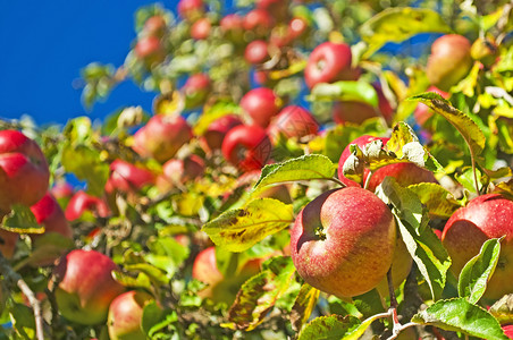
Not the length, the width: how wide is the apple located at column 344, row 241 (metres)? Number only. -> 0.072
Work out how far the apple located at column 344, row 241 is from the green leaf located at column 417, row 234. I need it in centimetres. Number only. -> 5.0
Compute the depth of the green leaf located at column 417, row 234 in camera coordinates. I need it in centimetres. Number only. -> 67.5
